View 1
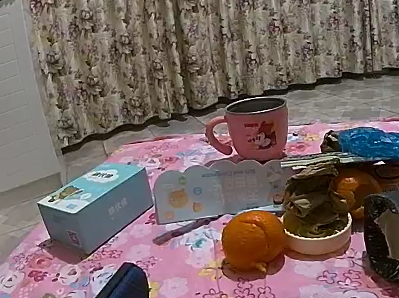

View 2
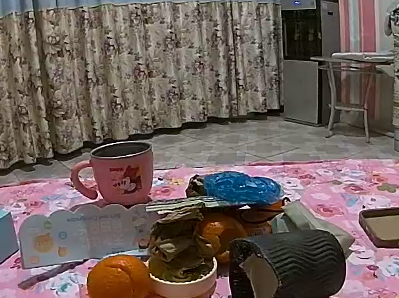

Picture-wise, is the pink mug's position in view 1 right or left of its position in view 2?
right

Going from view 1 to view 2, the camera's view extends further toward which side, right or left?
right

